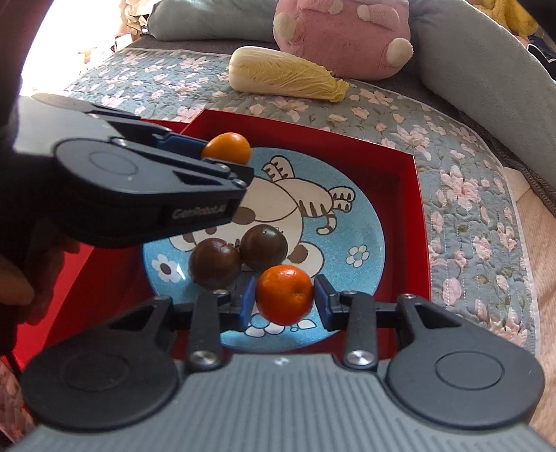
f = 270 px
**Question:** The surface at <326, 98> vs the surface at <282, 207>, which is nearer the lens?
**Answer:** surface at <282, 207>

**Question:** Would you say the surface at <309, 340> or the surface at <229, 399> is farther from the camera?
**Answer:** surface at <309, 340>

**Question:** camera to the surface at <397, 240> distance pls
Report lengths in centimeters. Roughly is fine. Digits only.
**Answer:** 24

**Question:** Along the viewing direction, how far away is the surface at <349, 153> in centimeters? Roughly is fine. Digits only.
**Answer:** 27

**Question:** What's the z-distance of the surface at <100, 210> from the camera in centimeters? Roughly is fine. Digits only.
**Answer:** 6

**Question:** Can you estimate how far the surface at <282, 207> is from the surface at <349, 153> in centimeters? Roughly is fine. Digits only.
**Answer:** 9

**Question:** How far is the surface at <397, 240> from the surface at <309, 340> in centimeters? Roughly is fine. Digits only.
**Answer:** 13

